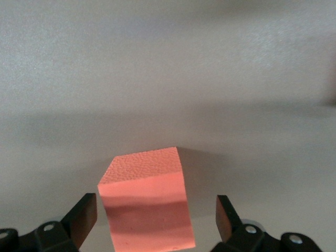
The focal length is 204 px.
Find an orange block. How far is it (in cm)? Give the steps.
Location: (147, 201)
Endpoints: (105, 210), (186, 196)
Size in the image = √((186 − 105)² + (210 − 196)²) = 82 px
True size ≈ 5.6 cm
Depth = focal length × true size ÷ size in the image = 204 × 5.6 ÷ 82 = 13.9 cm
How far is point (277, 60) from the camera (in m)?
0.177
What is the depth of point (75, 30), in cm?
16.7
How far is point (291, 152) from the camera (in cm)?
19.7
